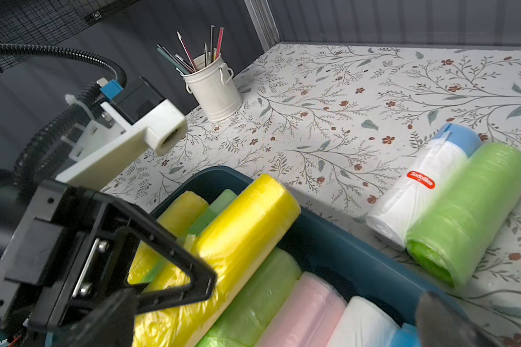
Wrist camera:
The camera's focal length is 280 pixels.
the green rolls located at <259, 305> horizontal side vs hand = left
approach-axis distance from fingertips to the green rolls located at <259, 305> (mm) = 102
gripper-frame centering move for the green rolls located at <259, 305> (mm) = 19 left, then 141 down
